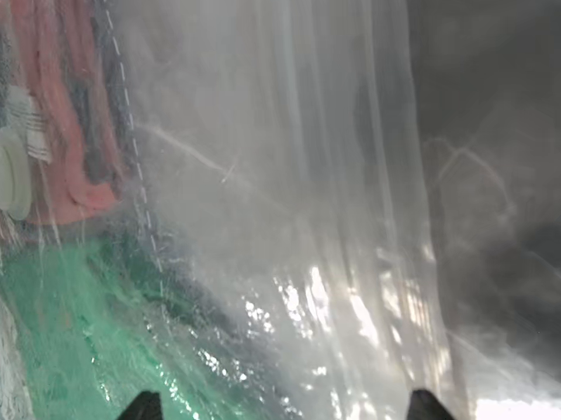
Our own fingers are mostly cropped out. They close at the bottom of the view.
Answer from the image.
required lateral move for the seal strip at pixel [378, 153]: Right
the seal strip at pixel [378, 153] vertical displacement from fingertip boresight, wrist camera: Up 4.4 cm
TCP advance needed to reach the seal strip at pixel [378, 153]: 4.9 cm
